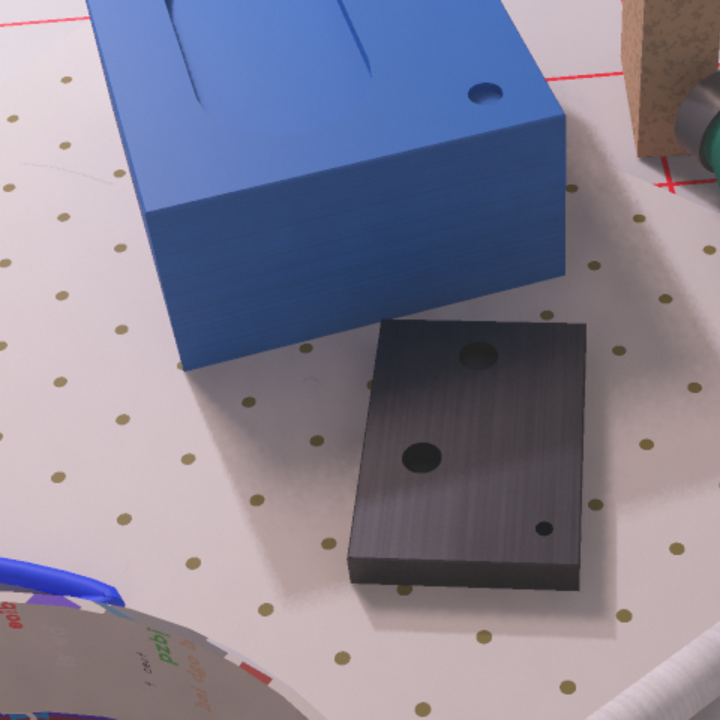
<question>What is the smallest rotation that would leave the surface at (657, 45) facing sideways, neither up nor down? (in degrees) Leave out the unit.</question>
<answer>0</answer>
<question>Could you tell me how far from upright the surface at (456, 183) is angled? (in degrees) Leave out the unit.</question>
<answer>0</answer>
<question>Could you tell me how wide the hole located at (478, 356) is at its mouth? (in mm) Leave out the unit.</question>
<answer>11</answer>
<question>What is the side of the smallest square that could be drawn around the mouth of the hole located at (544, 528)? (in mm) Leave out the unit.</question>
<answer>5</answer>
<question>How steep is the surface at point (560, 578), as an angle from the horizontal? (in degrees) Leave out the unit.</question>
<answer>90</answer>
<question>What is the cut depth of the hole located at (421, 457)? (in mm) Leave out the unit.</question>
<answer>7</answer>
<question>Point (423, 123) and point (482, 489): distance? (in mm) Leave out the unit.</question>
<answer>104</answer>
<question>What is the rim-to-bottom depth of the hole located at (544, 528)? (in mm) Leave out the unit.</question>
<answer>6</answer>
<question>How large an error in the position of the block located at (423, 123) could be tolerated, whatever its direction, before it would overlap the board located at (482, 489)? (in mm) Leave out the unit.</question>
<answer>9</answer>
